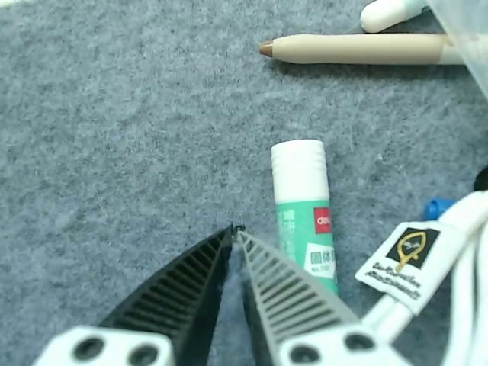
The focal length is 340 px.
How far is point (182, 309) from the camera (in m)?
0.083
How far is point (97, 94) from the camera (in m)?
0.156
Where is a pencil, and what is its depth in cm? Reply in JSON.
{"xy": [358, 49], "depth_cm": 13.0}
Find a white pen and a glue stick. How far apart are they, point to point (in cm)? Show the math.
White pen: at (389, 14), depth ≈ 13.0 cm
Glue stick: at (301, 207), depth ≈ 11.7 cm
Offset across the image ≈ 8.0 cm
Depth offset = 13.0 - 11.7 = 1.3 cm
Straight-line distance = sqrt(offset across the image^2 + depth offset^2) = sqrt(8.0^2 + 1.3^2) = 8.1 cm
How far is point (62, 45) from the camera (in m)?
0.162
